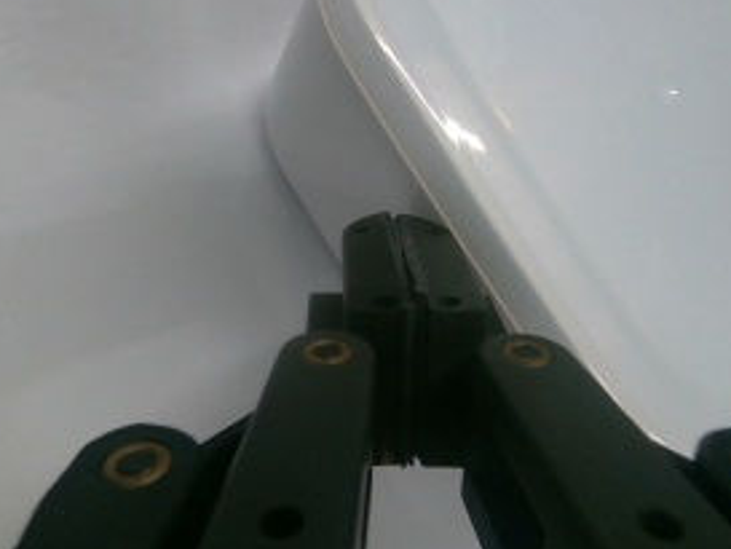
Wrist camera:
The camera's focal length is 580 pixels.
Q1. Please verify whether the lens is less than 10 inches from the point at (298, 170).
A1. yes

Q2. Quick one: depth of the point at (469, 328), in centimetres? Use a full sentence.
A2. The point at (469, 328) appears at a camera distance of 8.4 centimetres.

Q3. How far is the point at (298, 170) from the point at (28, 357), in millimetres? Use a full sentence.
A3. A straight line from the point at (298, 170) to the point at (28, 357) would be 72 millimetres long.

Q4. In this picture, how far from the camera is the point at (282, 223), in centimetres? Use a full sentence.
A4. The point at (282, 223) appears at a camera distance of 14.2 centimetres.

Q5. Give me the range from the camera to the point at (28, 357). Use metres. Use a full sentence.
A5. The z-distance from the camera to the point at (28, 357) is 0.114 metres.

